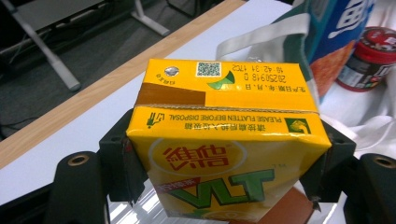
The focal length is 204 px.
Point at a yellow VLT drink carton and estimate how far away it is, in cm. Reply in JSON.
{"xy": [227, 154], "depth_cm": 7.4}
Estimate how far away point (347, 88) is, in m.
0.32
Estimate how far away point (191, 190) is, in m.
0.10
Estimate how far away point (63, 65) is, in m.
1.38
